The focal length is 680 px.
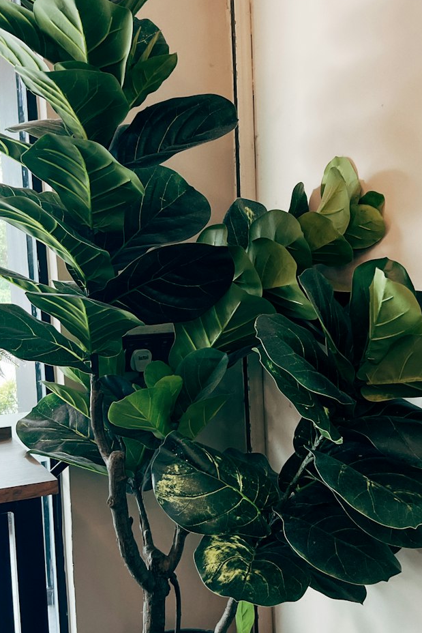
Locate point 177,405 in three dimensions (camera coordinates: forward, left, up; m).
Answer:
(1.09, 0.05, -0.14)

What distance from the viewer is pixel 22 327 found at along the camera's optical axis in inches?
40.9

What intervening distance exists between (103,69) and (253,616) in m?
0.95

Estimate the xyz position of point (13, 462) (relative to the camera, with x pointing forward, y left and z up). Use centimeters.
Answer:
(138, 40, -30)

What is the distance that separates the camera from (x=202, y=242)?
120 cm

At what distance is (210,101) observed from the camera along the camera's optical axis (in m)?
1.07

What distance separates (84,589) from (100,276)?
2.50 ft

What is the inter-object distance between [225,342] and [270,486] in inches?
9.4

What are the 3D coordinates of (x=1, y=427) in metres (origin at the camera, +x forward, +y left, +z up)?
(1.55, 0.48, -0.25)

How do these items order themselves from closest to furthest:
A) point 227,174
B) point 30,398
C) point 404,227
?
point 404,227 → point 227,174 → point 30,398

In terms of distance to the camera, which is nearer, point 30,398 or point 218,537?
point 218,537

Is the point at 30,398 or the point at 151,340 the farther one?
the point at 30,398

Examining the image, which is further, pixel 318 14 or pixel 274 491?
pixel 318 14

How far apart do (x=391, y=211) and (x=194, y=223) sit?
326mm

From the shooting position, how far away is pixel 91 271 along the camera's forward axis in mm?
1021

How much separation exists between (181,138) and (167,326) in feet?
1.67

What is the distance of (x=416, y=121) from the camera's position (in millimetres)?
1042

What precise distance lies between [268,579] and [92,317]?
435mm

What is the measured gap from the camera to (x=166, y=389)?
3.32ft

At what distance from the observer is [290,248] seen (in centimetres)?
111

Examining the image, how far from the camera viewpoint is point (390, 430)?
924 millimetres

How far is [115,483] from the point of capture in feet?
3.54

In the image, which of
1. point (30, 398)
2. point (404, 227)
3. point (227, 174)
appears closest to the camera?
point (404, 227)
